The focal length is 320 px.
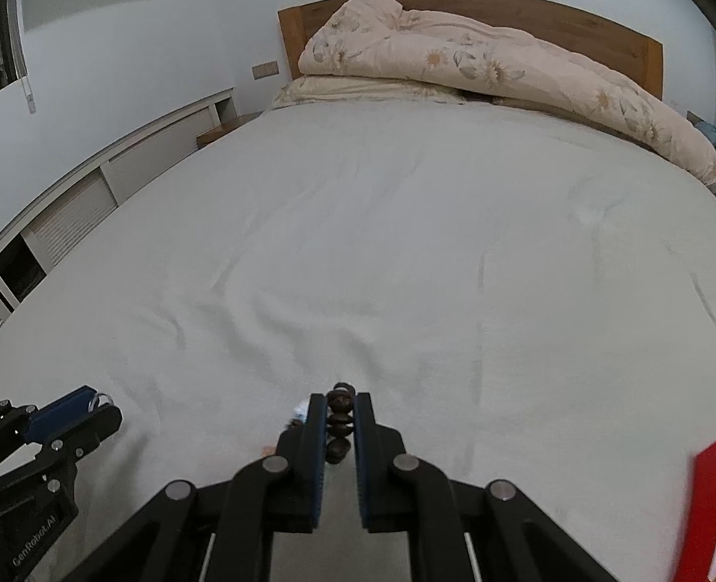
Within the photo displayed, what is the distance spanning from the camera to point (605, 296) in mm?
215

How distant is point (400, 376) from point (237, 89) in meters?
1.971

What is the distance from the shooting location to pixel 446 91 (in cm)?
87.1

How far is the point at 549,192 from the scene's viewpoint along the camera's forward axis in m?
0.358

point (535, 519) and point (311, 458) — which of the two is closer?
point (535, 519)

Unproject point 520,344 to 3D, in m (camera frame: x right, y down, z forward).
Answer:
(0.112, 0.034, 0.194)

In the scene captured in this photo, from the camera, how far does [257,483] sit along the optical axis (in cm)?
5.9

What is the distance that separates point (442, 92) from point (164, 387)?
3.562 ft

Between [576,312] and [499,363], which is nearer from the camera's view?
[499,363]

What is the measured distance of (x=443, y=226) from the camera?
306 millimetres

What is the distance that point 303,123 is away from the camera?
0.775 m

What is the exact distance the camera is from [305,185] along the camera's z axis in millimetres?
421

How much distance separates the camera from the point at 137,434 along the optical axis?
0.168 m

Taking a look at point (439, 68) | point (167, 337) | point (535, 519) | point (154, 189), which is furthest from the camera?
point (439, 68)

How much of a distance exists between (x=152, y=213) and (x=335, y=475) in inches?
21.38

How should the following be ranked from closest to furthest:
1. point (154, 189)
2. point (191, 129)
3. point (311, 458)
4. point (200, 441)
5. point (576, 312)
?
point (311, 458)
point (200, 441)
point (576, 312)
point (154, 189)
point (191, 129)

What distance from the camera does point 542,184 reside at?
0.377 metres

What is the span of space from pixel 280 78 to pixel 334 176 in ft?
4.771

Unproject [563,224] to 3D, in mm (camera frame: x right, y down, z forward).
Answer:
(233, -80, 299)

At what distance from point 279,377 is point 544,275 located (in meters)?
0.231

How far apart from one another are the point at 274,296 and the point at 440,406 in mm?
157

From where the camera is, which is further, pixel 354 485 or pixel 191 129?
pixel 191 129

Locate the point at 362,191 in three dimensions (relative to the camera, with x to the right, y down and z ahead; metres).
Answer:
(0.006, -0.124, 0.382)
